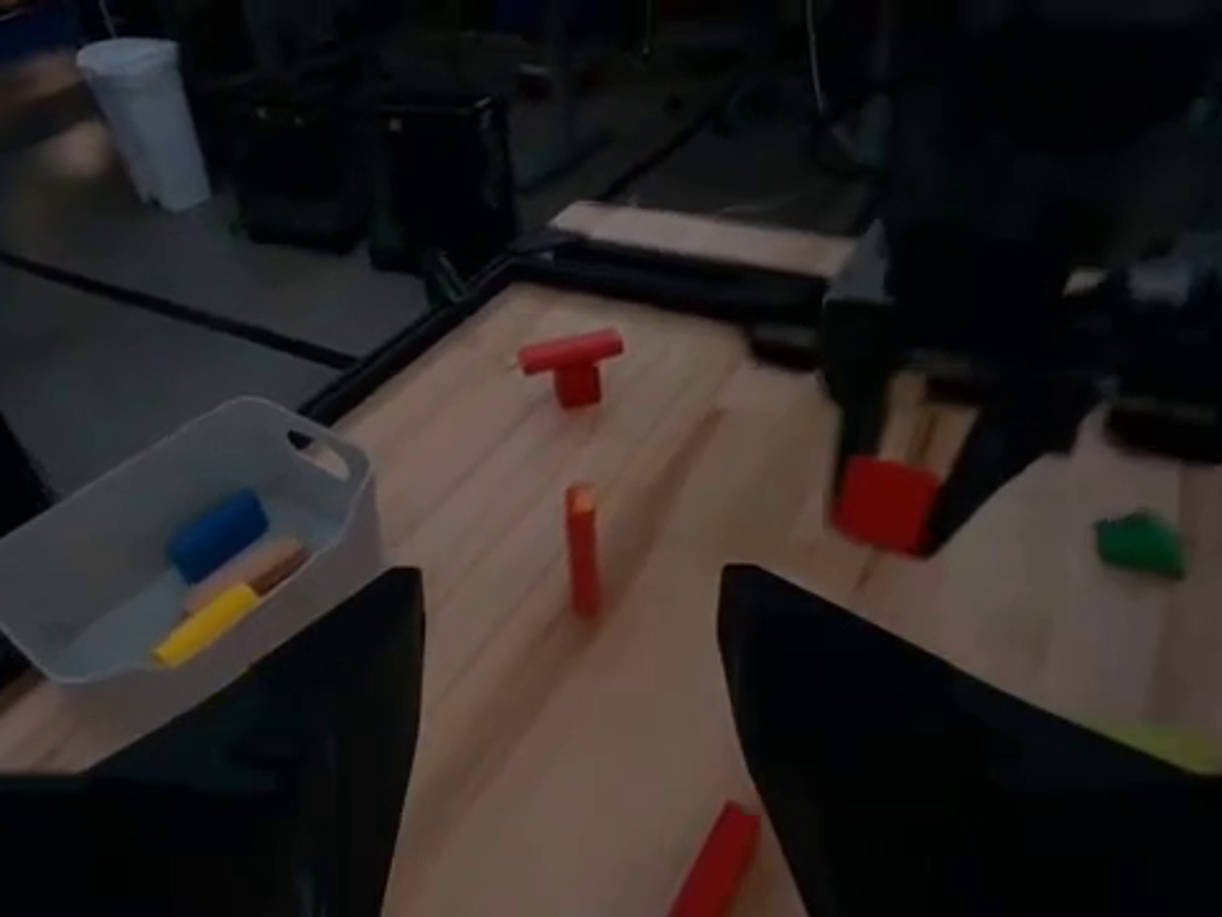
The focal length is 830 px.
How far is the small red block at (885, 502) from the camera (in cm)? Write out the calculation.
True size ≈ 3.2 cm
Endpoints: (874, 546), (896, 465)
Apparent size = √((896 − 874)² + (546 − 465)²) = 84 px
Depth = focal length × true size / apparent size = 830 × 3.2 / 84 = 31.6 cm
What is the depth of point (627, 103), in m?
3.836
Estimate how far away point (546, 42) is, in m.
3.630
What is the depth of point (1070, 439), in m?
0.313
